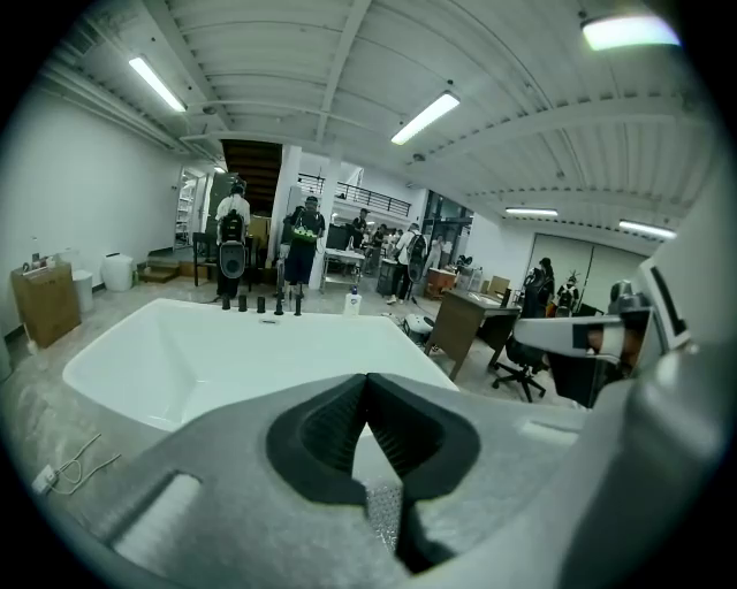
Which of these two is further from the camera: the spot at pixel (343, 258), the spot at pixel (472, 298)? Reply in plain English.
=> The spot at pixel (343, 258) is further.
I'd like to know how much farther the spot at pixel (481, 196) is than the spot at pixel (268, 167) from where the camera is. I need it in m. No need to be exact. Reply in plain English.
=> The spot at pixel (481, 196) is 0.6 metres farther back.
Does the spot at pixel (279, 358) sit beyond the 0.3 metres mark from the camera?
=> yep
how far is it the spot at pixel (279, 358) to the spot at pixel (343, 258)
I need it in m. No need to be exact. Reply in plain English.
=> Looks like 2.7 metres.
What is the distance between the camera and the spot at pixel (427, 154)? I need it in m. No need to be exact. Reply in plain English.
=> The spot at pixel (427, 154) sits about 2.6 metres away.
How far is the spot at pixel (283, 257) from me, looking through this camera? I need it in m. No need to be exact. Reply in plain English.
=> 2.5 metres or so.
I need the actual distance from the spot at pixel (427, 154) to the spot at pixel (481, 196), not the on-screen one. I need it in m. No need to be exact. Reply in plain English.
=> Roughly 2.0 metres in a straight line.
